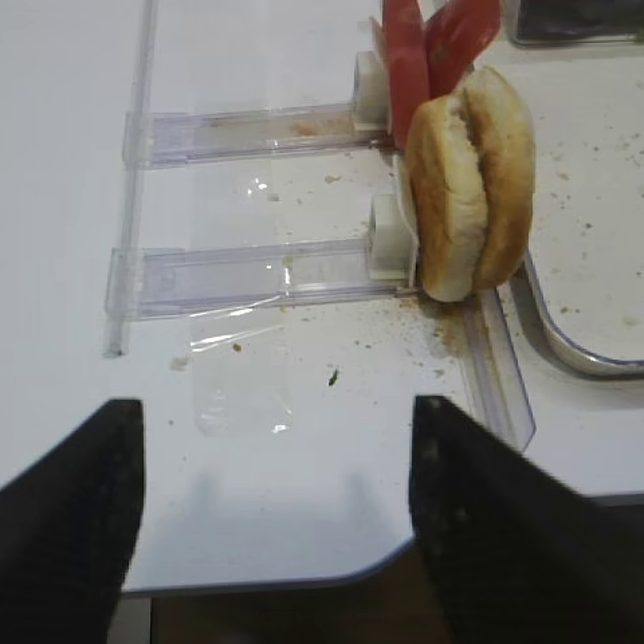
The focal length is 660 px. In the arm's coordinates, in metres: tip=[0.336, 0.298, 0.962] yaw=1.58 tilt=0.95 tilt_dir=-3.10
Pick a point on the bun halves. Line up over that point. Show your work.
Bun halves: at (471, 181)
Going straight down, the gripper lands at: (295, 587)
Offset right in the image ≈ 0.072 m
Offset up in the image ≈ 0.126 m
Image right, in the arm's axes = (cos(yaw), sin(yaw)) = (cos(1.58), sin(1.58)) = (-0.009, 1.000)
Image up, in the arm's axes = (-sin(yaw), cos(yaw)) = (-1.000, -0.009)
Move = offset right × image right + offset up × image up = 0.072 × (-0.009, 1.000) + 0.126 × (-1.000, -0.009) = (-0.127, 0.071) m
Target = tip + move = (0.336, 0.298) + (-0.127, 0.071) = (0.209, 0.369) m
Length of the move = √((-0.127)² + 0.071²) = 0.145 m
Lined up before the move (within 0.02 m)? 0.145 ≥ 0.02, so no
